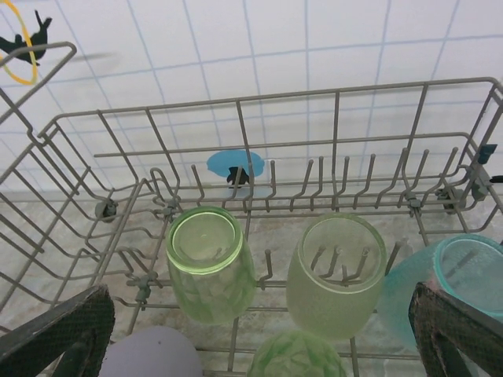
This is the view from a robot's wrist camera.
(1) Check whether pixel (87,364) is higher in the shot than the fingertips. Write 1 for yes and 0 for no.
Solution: 0
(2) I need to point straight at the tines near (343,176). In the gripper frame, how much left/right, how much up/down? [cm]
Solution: right: 12; down: 10
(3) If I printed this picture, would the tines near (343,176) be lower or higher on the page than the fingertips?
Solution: higher
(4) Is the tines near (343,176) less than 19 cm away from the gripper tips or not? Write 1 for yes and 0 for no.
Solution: 0
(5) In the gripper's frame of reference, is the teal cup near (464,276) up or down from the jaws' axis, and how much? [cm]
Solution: down: 6
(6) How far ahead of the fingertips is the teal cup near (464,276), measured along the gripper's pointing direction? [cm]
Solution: 8
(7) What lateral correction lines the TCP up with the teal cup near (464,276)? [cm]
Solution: right: 13
